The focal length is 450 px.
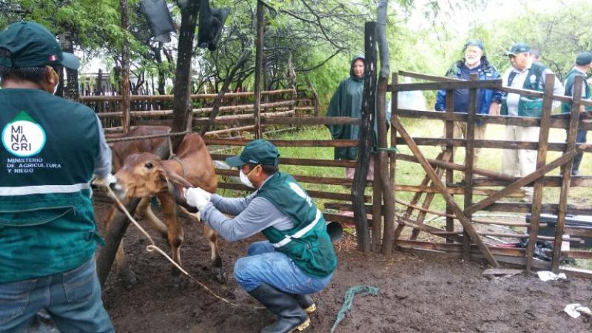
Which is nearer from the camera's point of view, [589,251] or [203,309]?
[203,309]

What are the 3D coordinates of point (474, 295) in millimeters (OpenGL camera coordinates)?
(1671, -1207, -4223)

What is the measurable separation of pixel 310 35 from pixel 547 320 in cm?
904

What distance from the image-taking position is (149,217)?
5051 millimetres

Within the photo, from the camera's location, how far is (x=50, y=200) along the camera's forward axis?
2.05 meters

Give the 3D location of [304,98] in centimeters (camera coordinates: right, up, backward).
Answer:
(29, 227, -1516)

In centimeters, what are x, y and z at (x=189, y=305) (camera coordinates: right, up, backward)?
(-97, -126, -411)

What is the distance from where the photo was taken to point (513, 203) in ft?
15.3

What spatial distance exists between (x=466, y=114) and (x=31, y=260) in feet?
13.4

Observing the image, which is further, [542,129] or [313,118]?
[313,118]

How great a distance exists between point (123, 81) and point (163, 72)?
10.3 ft

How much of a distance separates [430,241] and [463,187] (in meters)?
1.04

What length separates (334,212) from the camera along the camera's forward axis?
21.4 ft

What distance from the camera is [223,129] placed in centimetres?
1048

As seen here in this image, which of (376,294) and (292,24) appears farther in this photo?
(292,24)

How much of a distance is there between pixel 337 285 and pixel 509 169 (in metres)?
3.80

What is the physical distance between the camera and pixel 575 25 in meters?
4.71

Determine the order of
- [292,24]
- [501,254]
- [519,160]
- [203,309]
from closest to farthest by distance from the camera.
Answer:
[203,309] < [501,254] < [519,160] < [292,24]

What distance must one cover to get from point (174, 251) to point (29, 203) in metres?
2.77

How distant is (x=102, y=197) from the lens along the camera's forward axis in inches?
287

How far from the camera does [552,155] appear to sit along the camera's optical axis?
8969 millimetres

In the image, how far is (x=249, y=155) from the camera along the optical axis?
3.29 meters

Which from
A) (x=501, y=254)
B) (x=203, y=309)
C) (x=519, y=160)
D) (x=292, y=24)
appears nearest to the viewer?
(x=203, y=309)
